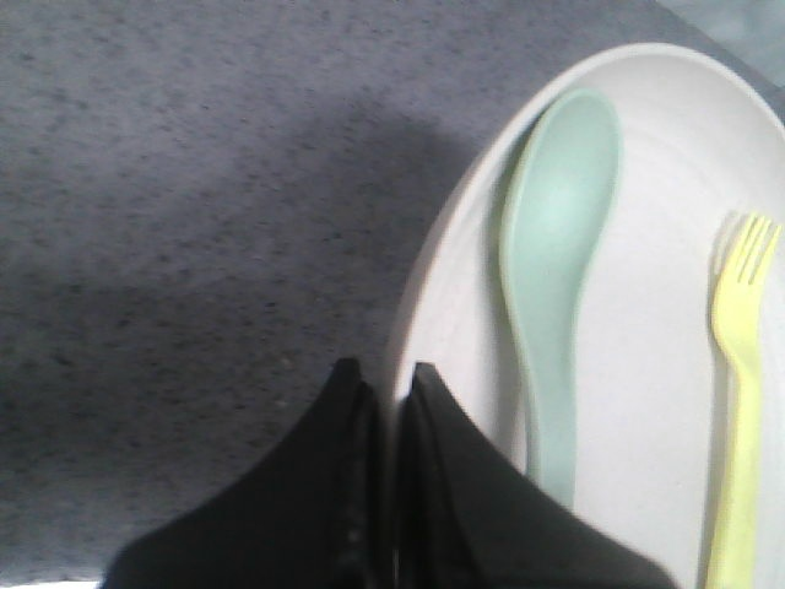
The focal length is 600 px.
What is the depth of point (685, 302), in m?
0.212
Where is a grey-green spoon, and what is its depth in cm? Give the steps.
Position in the image: (553, 246)
Edges: (527, 431), (575, 92)
Size in the image = √((575 − 527)² + (431 − 92)²) = 342 px
Real size ≈ 9.2 cm
Distance = focal length × real size / size in the image = 600 × 9.2 / 342 = 16.1 cm
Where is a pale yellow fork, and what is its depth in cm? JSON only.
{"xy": [739, 405], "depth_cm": 22.0}
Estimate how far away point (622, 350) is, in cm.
19.4
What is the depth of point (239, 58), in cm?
27.1
